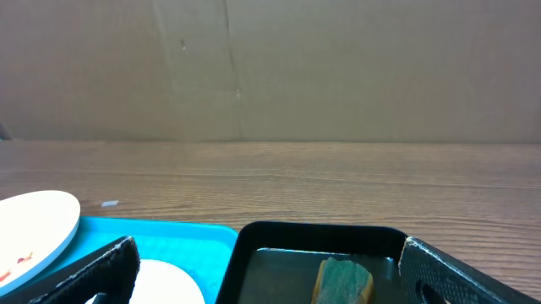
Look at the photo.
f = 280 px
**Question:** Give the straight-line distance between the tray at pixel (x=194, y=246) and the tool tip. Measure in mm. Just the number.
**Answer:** 287

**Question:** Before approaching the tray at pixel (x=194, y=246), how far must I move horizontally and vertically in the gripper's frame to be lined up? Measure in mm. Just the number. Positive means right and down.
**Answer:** -95, 186

